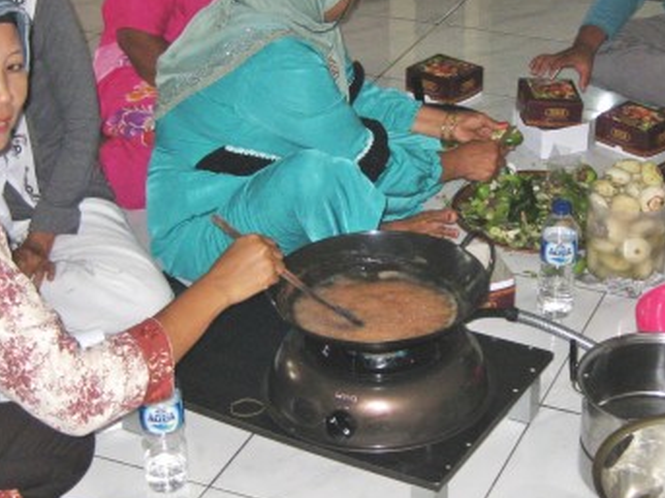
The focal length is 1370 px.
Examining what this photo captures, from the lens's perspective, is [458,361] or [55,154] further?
[55,154]

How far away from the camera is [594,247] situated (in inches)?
122

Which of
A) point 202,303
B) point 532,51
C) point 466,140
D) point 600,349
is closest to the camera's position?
point 202,303

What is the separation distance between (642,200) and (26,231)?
133cm

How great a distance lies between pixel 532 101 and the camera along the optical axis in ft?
11.9

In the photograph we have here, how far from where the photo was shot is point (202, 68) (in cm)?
290

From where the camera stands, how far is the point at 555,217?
9.98 ft

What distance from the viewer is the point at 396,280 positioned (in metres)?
2.48

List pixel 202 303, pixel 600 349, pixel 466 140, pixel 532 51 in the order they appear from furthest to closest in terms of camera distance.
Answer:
pixel 532 51, pixel 466 140, pixel 600 349, pixel 202 303

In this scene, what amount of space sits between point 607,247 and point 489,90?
1.19 meters

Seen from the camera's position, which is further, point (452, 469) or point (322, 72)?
point (322, 72)

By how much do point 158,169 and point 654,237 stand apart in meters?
1.11

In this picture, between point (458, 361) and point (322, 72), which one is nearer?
point (458, 361)

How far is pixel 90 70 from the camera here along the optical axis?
2945 mm

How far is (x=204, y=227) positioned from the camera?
3004 mm

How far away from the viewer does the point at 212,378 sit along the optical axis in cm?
259

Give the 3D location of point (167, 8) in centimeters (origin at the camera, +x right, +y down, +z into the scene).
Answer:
(-42, -62, 361)

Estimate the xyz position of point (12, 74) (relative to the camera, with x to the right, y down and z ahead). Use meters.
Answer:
(-0.46, -0.25, 2.04)

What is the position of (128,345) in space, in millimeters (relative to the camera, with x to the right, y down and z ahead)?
(-298, 143, 2055)

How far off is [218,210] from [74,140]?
332 mm

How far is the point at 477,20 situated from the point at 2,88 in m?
2.93

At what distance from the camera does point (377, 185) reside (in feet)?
10.1

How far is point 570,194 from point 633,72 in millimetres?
768
